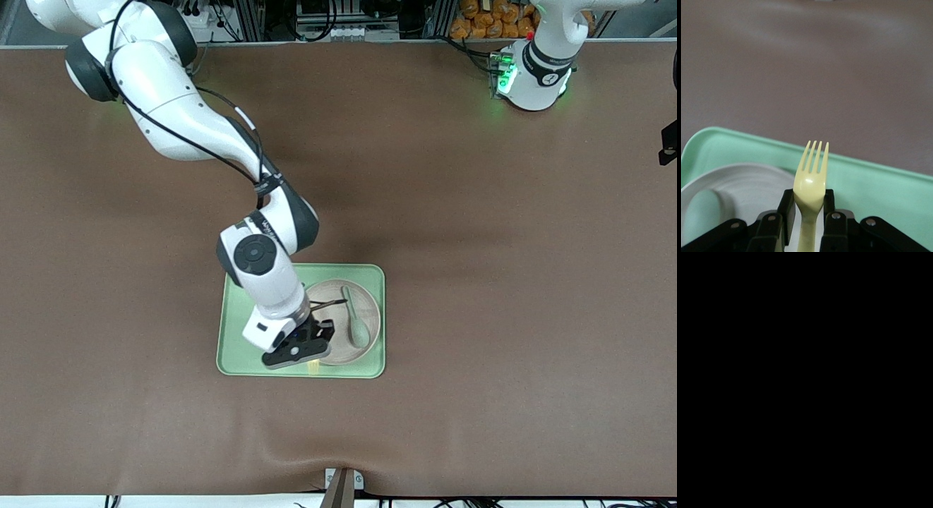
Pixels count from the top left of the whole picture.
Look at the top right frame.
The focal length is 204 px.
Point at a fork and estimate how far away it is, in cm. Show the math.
Location: (811, 181)
Opposite edges: (794, 195), (823, 197)
Span in pixels = sqrt((823 - 794)**2 + (197 - 195)**2) = 29 px
Physical span ~ 2.2 cm
Distance = focal length * physical span / span in pixels = 204 * 2.2 / 29 = 15.5 cm
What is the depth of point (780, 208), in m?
0.13
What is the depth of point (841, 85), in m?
0.23
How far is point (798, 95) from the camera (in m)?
0.24
